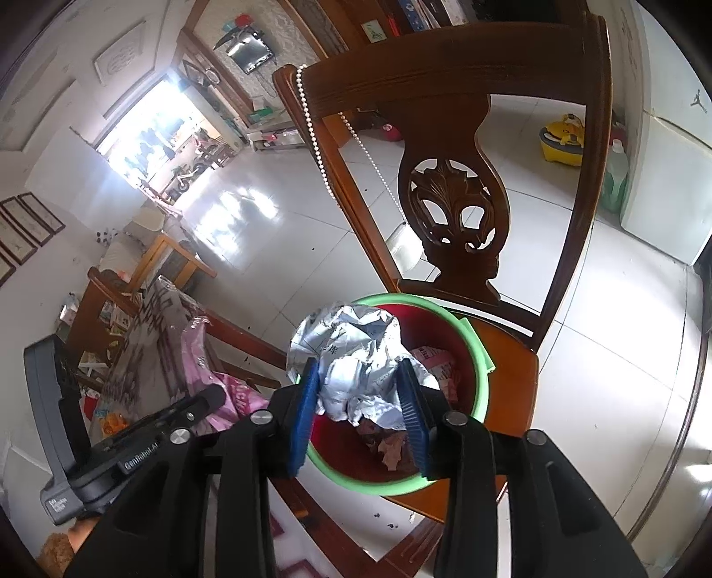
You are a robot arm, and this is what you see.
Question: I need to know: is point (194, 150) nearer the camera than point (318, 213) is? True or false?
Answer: False

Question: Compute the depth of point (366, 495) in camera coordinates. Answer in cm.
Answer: Around 81 cm

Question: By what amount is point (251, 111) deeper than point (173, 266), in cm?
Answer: Around 112 cm

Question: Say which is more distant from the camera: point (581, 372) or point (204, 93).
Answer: Point (204, 93)

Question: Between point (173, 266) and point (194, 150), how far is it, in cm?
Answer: Around 369 cm

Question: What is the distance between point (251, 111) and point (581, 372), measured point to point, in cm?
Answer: Around 433 cm

